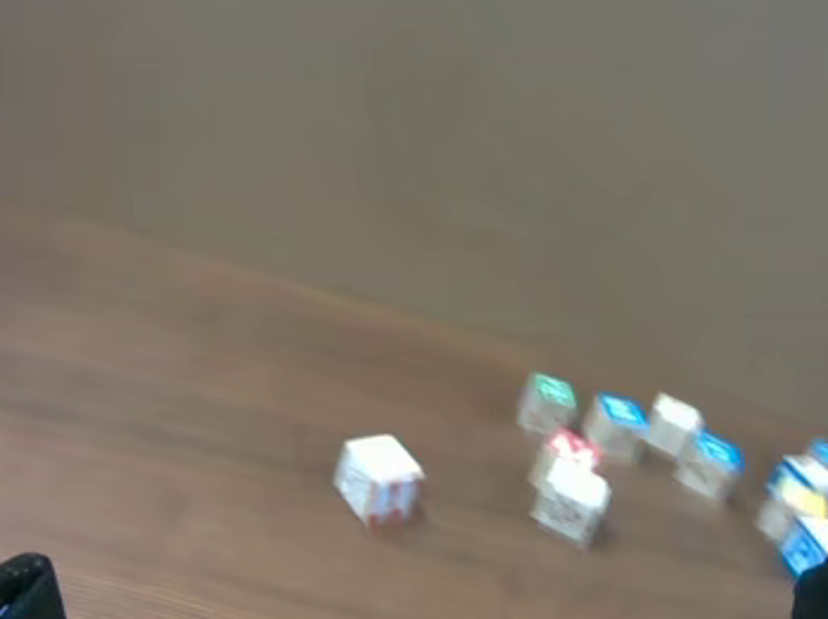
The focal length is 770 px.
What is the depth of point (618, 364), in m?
0.66
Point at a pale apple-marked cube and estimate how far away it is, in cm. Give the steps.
Position in the image: (570, 508)
Opposite edges: (557, 531), (588, 470)
Apparent size = √((588 - 557)² + (531 - 470)²) = 68 px
Real size ≈ 3.9 cm
Distance from the camera = focal length × real size / apparent size = 770 × 3.9 / 68 = 44.2 cm
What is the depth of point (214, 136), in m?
0.58
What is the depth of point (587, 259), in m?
0.62
